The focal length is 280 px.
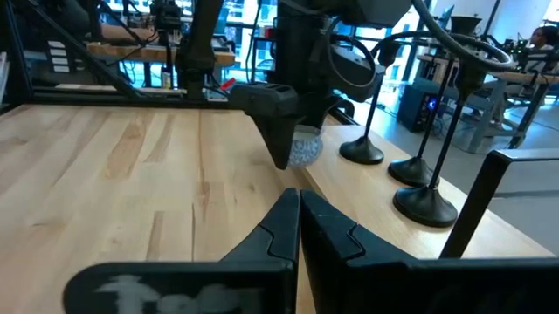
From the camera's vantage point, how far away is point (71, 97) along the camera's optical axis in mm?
646

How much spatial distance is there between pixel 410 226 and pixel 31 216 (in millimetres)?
414

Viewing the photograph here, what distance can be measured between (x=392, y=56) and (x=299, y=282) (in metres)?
0.297

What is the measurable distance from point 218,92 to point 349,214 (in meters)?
0.558

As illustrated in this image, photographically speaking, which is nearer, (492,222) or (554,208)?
(492,222)

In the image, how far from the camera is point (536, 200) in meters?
2.180

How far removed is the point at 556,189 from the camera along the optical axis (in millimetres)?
2331

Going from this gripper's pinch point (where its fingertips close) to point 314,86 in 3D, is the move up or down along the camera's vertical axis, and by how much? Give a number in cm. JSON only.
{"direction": "up", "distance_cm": 8.9}

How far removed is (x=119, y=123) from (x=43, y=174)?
21.3 cm

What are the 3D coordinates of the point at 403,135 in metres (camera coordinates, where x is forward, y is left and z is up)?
(3.250, -1.429, 0.247)

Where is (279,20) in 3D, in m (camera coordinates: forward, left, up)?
(0.272, -0.001, 0.132)

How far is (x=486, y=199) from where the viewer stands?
0.471 ft

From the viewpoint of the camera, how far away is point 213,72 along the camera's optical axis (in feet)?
2.297

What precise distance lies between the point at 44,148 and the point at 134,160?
0.482ft

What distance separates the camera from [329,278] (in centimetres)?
6.9

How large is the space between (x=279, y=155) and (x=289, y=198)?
210 mm

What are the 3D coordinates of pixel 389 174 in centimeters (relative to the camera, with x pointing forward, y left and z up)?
(39.5, -15.5, -2.4)

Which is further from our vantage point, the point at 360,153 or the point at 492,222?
the point at 360,153

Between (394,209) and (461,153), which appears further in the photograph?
(461,153)

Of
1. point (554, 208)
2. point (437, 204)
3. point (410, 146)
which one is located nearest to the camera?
point (437, 204)

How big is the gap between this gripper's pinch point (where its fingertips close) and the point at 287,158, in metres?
0.200

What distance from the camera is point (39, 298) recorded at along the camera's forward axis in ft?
0.759

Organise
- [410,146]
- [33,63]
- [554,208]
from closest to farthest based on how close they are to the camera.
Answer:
[33,63]
[554,208]
[410,146]

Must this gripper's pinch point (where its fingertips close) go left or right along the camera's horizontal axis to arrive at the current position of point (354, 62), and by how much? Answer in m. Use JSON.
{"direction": "right", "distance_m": 0.061}

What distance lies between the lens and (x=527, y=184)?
2428mm

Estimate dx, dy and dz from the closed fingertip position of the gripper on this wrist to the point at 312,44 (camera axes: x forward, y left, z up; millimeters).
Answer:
(160, -21, 125)

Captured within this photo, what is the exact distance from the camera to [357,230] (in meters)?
0.072
